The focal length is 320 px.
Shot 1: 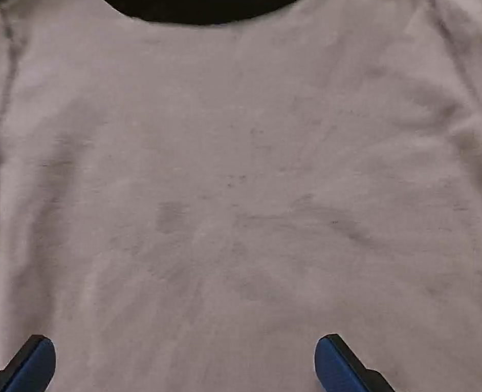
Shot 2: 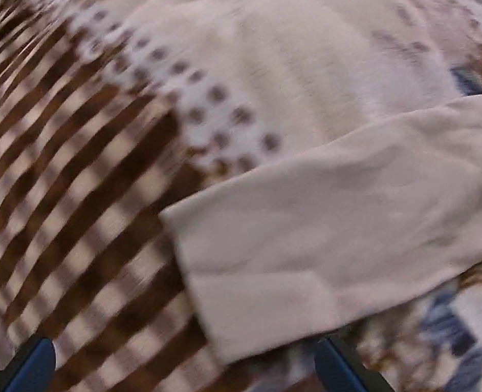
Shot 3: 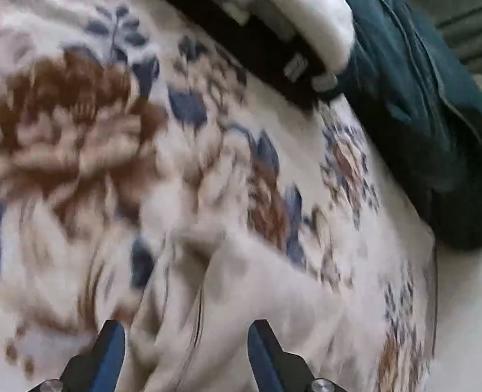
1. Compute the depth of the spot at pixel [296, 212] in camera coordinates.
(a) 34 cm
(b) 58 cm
a
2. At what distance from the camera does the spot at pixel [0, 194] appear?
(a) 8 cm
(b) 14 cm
b
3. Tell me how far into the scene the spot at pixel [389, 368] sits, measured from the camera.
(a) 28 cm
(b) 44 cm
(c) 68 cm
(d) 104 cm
b
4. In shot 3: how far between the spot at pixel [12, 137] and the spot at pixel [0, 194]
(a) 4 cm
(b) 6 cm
a
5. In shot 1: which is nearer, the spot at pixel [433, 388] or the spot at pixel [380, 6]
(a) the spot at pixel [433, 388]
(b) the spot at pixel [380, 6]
a
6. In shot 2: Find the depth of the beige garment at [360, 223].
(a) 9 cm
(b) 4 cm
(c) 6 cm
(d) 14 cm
d
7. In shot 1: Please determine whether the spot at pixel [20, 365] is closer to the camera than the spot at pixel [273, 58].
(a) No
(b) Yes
b
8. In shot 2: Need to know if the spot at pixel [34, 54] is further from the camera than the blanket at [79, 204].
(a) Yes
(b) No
a
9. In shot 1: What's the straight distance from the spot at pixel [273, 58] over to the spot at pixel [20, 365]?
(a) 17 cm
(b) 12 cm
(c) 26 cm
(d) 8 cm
a
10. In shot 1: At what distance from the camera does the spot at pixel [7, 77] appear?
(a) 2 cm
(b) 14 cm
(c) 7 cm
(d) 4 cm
b
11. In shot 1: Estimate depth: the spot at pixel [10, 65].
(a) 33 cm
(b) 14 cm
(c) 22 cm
b
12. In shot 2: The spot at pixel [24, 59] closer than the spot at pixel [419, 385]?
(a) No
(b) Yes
a
